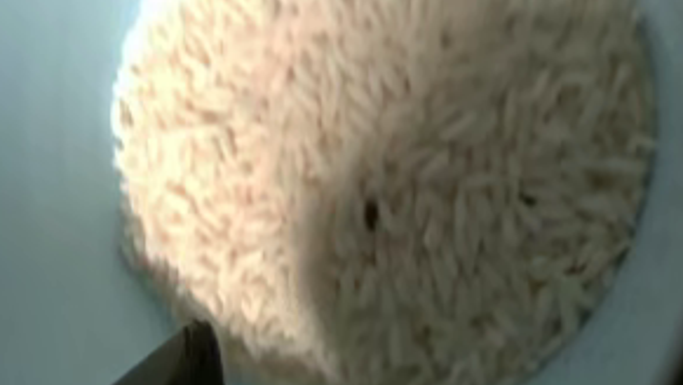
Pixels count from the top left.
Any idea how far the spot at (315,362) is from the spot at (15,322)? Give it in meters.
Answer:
0.047m.
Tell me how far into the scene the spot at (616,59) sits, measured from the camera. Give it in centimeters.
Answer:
10.1cm.
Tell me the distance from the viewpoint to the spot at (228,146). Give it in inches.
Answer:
5.0in.
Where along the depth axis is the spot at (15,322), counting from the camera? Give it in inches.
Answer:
4.9in.
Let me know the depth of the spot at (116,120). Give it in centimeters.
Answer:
13.8cm.
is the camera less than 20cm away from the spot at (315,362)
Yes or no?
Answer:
Yes.
